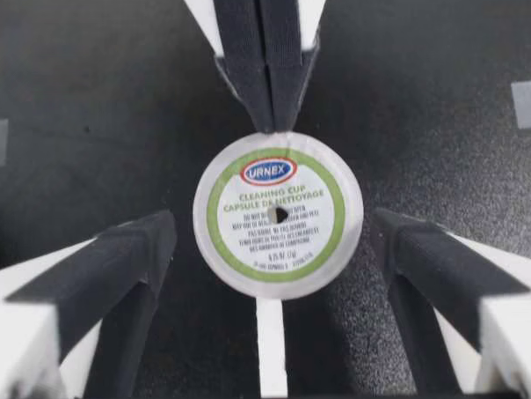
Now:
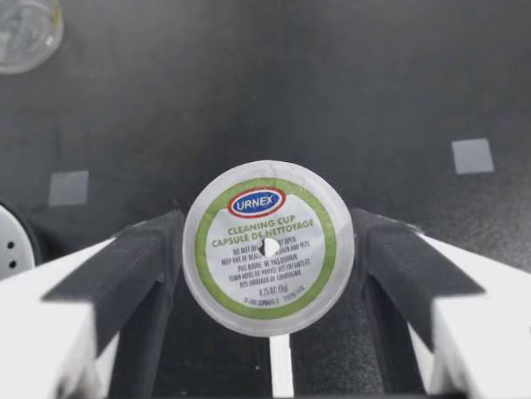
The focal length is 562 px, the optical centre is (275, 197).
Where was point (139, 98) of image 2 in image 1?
[77, 16]
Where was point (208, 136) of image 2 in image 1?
[175, 71]
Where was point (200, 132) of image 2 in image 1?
[164, 66]
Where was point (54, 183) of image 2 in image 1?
out of view
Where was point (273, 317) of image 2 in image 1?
moved
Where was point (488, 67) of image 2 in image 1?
out of view
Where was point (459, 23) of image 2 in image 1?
out of view
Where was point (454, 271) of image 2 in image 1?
on the gripper
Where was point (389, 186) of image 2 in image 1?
[423, 143]
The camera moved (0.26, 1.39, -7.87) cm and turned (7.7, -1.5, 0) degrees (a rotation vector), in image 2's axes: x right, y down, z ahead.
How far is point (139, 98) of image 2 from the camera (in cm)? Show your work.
Match in image 1: (77, 16)
Lens distortion: small
Without the rotation = (77, 16) rotated by (-7.7, 1.5, 0) degrees = (100, 98)
Disparity in x = 100 - 139 = -39 px
Pixels from centre = 100 - 275 = -175 px
Depth = (focal length * move right - pixels from centre * move ahead) / disparity = (562 * 0.26 - (-175) * (-7.87)) / (-39) = (146.12 - 1377.25) / (-39) = -1231.13 / (-39) = 31.6 cm
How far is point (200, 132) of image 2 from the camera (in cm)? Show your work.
Match in image 1: (164, 66)
Lens distortion: small
Without the rotation = (164, 66) rotated by (-7.7, 1.5, 0) degrees = (181, 144)
Disparity in x = 181 - 200 = -19 px
Pixels from centre = 181 - 275 = -94 px
Depth = (focal length * move right - pixels from centre * move ahead) / disparity = (562 * 0.26 - (-94) * (-7.87)) / (-19) = (146.12 - 739.78) / (-19) = -593.66 / (-19) = 31.2 cm
